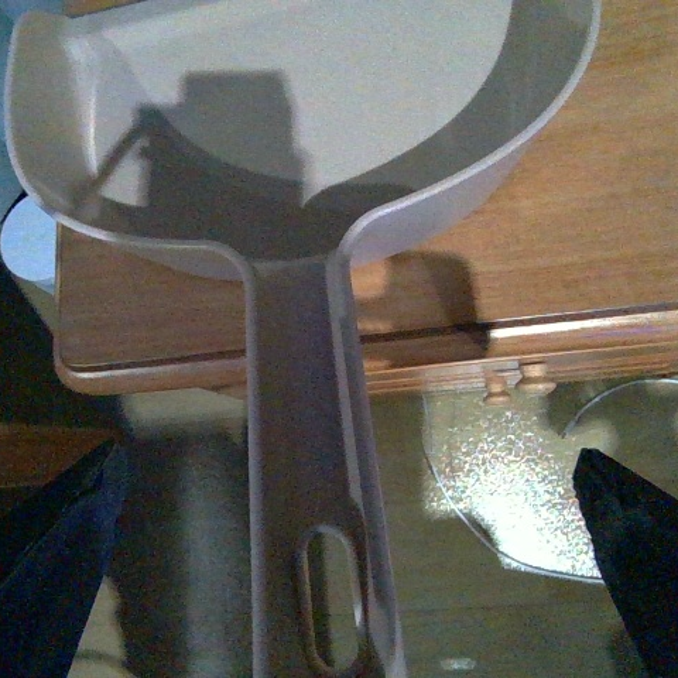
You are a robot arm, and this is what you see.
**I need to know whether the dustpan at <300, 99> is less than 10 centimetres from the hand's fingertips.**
No.

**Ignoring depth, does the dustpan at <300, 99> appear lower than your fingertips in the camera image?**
No.

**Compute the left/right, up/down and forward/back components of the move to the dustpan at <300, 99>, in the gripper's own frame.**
Left: 0.8 centimetres, up: 4.0 centimetres, forward: 18.9 centimetres.

